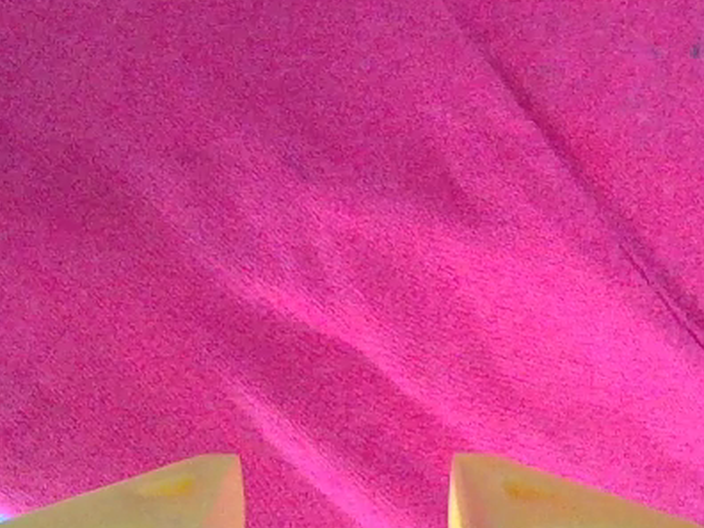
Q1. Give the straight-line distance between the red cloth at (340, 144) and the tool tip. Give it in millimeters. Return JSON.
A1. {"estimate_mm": 58}

